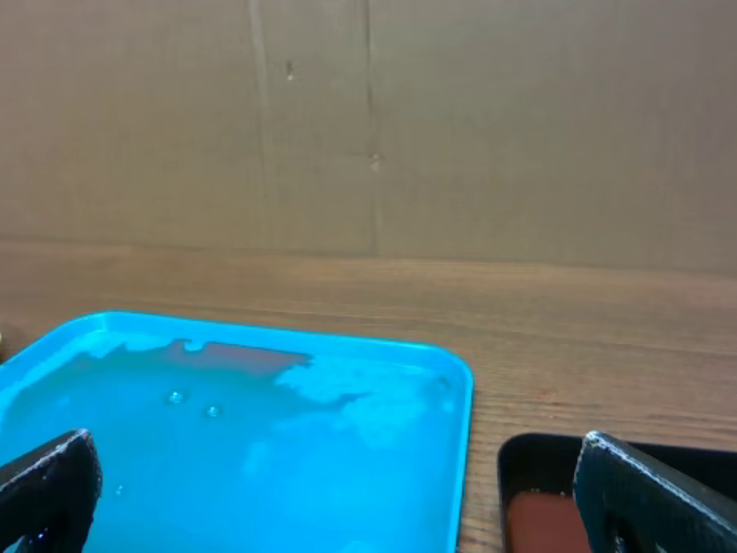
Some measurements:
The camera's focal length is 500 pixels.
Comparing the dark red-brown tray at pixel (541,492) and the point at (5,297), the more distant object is the point at (5,297).
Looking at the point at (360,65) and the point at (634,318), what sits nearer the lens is the point at (634,318).
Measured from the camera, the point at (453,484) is 316 mm away.
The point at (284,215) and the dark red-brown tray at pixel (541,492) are 477 mm apart.
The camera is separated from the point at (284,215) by 674 mm.
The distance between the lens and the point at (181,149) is 672 mm.
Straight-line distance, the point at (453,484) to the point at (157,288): 445 mm.
